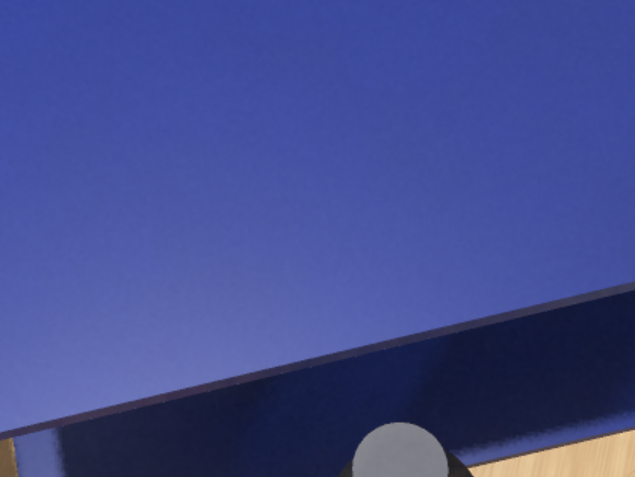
**Question:** distance camera the point at 469,389
I need it in centimeters. Round it. Don't use digits.
**Answer:** Sixty-six centimetres

**Question:** Say the depth of the point at 360,44. I need it in centimeters. Round it. Don't use digits.
**Answer:** Forty-six centimetres

**Question:** What is the depth value of the point at 477,26 in centimeters? Round it. Don't use digits.
**Answer:** Forty-six centimetres

**Question:** Tell me if the point at 298,471 is nearer to the camera than 40 centimetres. Return a boolean.
**Answer:** False

**Question:** How much depth separates the point at 602,47 from the point at 534,394 in centimeters? Round it. Don't use digits.
**Answer:** Twenty centimetres

**Question:** Distance from the point at 596,333 to the point at 602,47 in centimeters? Round it. Don't use digits.
**Answer:** Twenty-four centimetres

